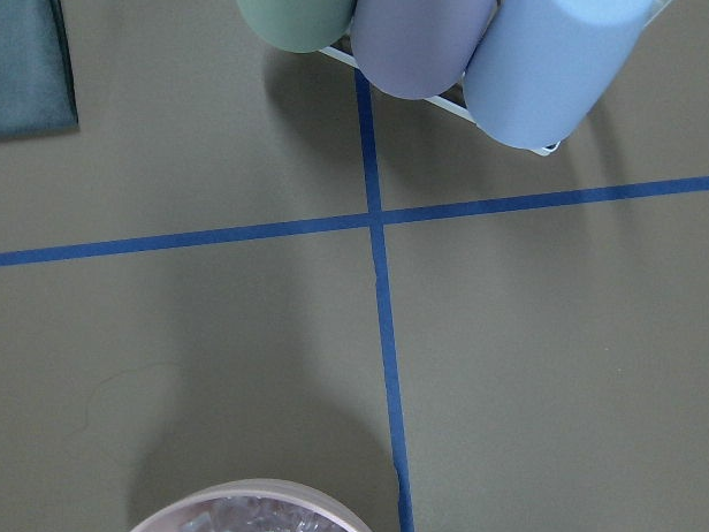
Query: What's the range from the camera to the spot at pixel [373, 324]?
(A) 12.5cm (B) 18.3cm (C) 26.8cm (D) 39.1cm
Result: D
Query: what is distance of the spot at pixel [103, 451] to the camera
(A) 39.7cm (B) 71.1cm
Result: A
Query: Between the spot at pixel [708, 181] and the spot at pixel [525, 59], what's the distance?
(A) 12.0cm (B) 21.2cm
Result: B
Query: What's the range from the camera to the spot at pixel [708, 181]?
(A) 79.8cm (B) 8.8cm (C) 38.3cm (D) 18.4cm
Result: C
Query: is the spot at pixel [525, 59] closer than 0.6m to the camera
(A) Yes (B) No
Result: A
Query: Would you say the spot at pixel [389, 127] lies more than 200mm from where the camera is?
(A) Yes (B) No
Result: A
